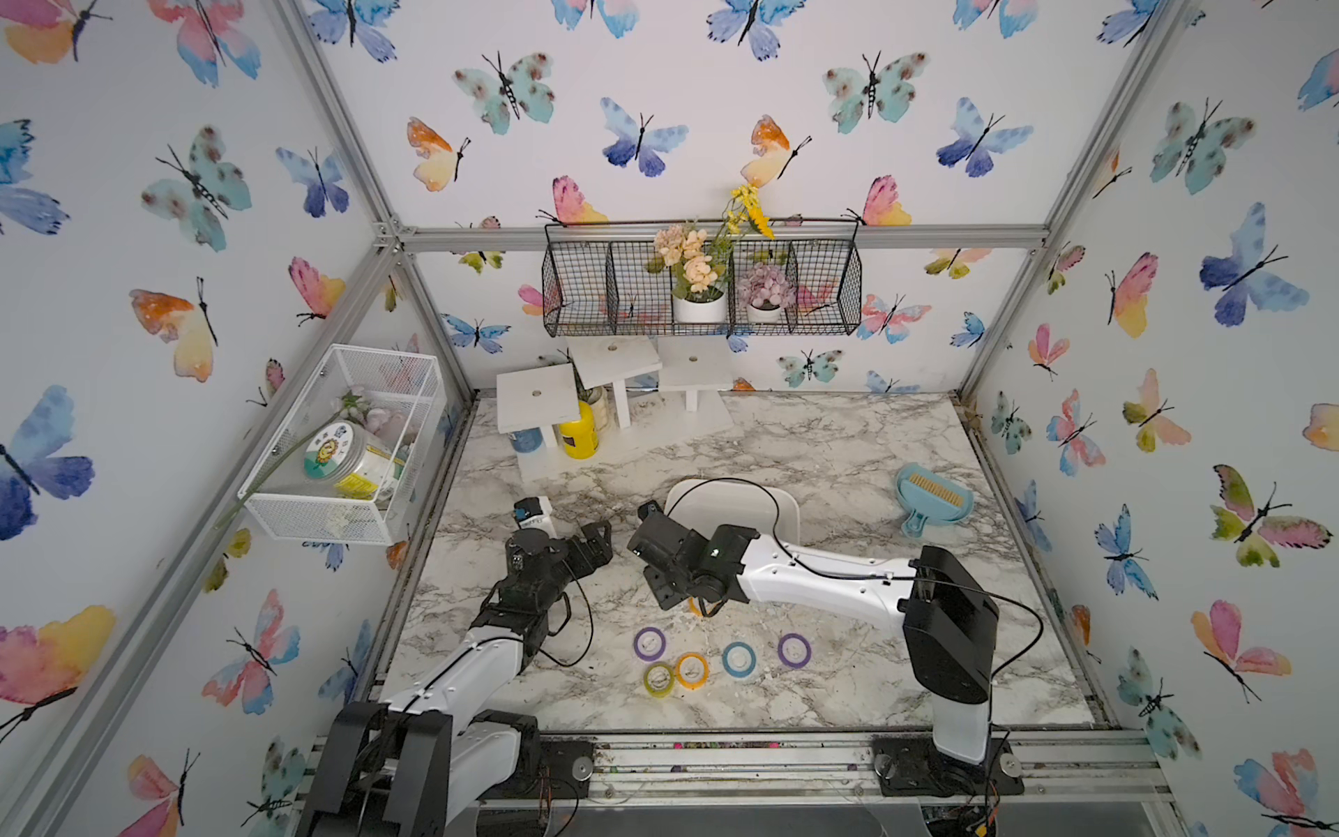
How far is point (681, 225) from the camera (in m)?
0.89
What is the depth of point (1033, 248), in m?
0.98
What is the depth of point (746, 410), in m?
1.21
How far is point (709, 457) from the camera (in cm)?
112.5
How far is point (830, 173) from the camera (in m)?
0.90
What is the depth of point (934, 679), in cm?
49.6
